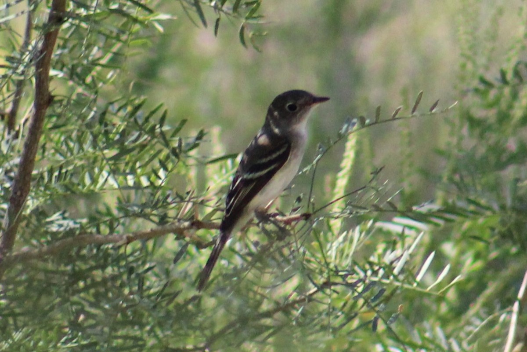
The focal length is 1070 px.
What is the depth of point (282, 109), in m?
0.659
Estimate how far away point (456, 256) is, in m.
0.516
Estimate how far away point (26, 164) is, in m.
0.376
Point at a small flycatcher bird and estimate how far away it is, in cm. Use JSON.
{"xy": [265, 166], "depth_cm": 59.5}
